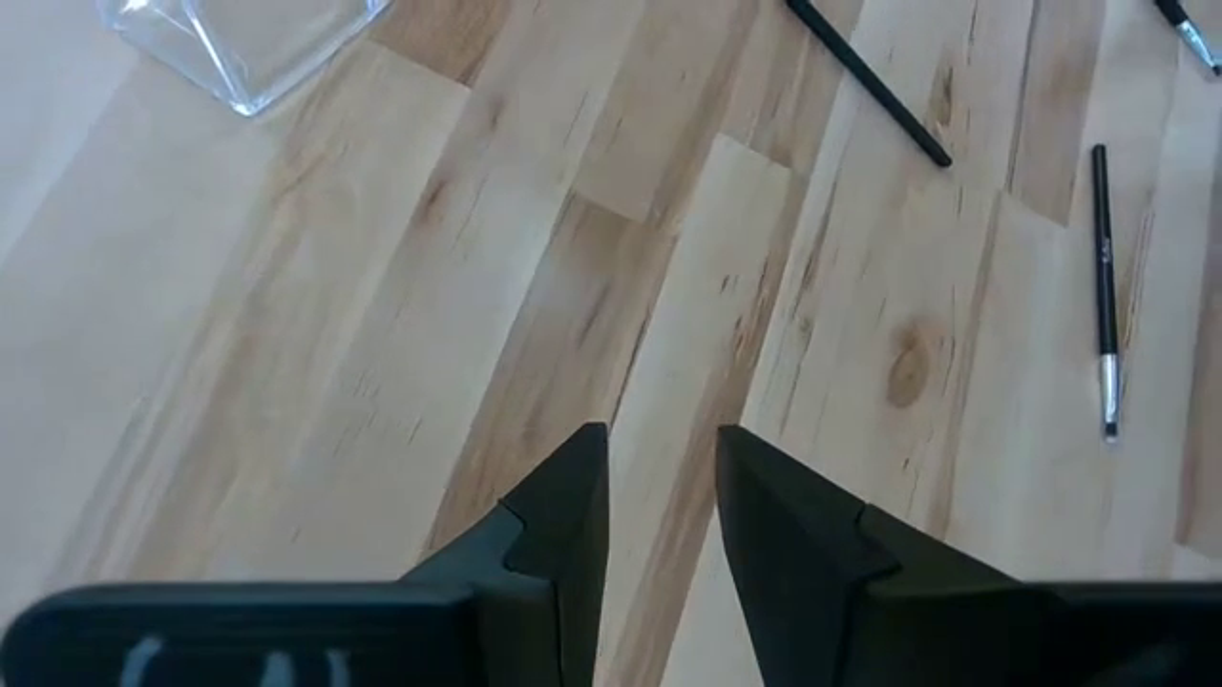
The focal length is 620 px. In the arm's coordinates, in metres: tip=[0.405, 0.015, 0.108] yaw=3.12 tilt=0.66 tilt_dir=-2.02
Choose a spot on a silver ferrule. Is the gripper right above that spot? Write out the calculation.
Silver ferrule: pixel (1190, 31)
Spot straight below the gripper: (556, 479)
Gap right in the image: about 0.342 m
Gap up in the image: about 0.239 m
Image right, in the arm's axes = (cos(yaw), sin(yaw)) = (cos(3.12), sin(3.12)) = (-1.000, 0.022)
Image up, in the arm's axes = (-sin(yaw), cos(yaw)) = (-0.022, -1.000)
Move = gap right * image right + gap up * image up = 0.342 * (-1.000, 0.022) + 0.239 * (-0.022, -1.000) = (-0.347, -0.231) m
Goal = tip + move = (0.405, 0.015) + (-0.347, -0.231) = (0.058, -0.216) m
Distance to move = sqrt((-0.347)^2 + (-0.231)^2) = 0.417 m
Lined up (within 0.02 m)? 0.417 >= 0.02, so no
